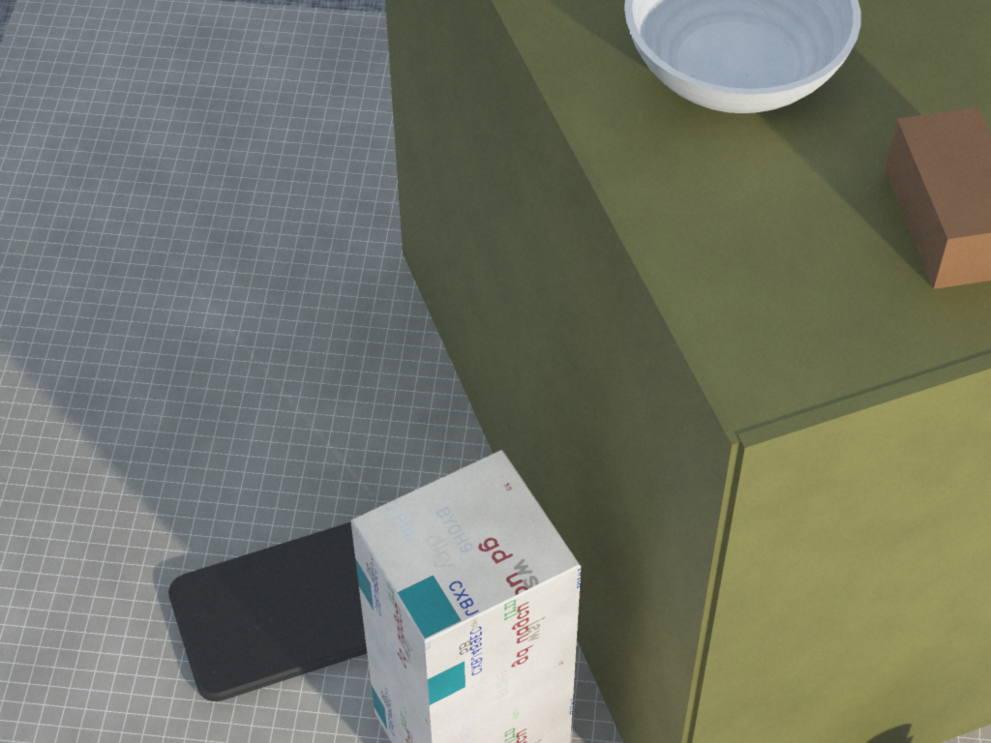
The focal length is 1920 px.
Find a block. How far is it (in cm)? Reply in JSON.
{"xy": [945, 192], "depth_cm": 69.8}
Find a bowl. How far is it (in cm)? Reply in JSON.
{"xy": [743, 47], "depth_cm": 77.6}
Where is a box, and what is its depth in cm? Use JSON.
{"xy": [468, 611], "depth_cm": 80.5}
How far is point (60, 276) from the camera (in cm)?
115.7
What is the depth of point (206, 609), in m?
1.012
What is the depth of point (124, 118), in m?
1.233
